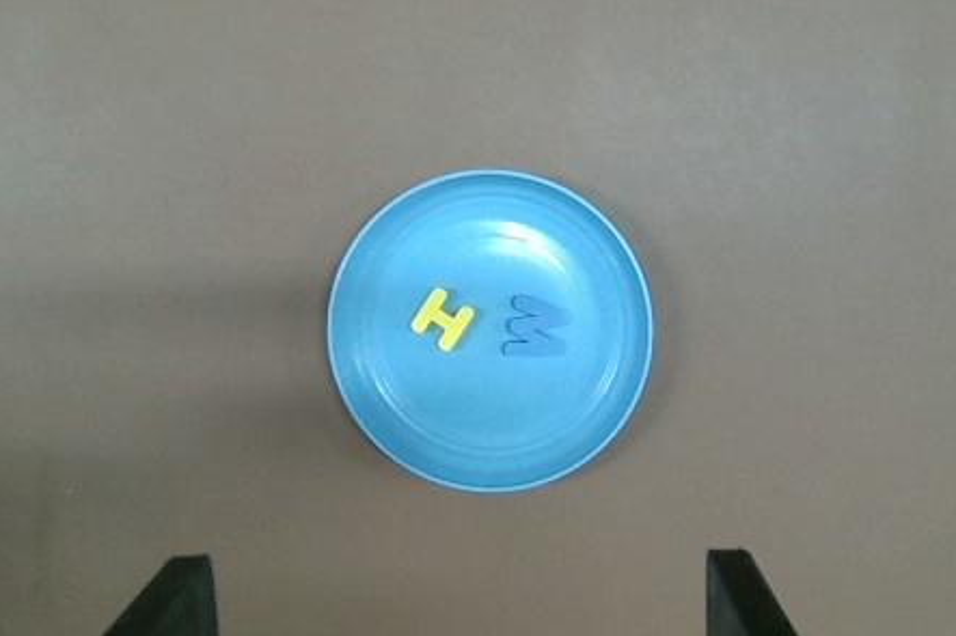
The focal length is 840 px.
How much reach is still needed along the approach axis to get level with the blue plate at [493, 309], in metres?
0.359
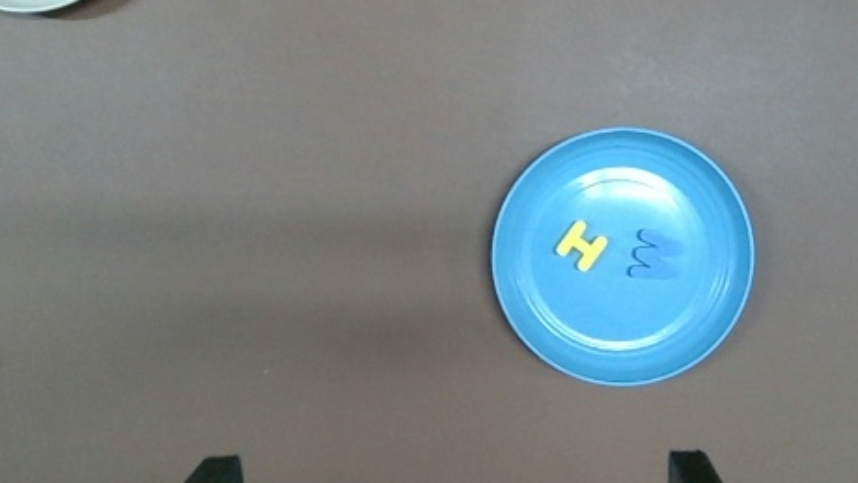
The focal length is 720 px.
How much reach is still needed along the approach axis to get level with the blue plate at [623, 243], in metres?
0.398
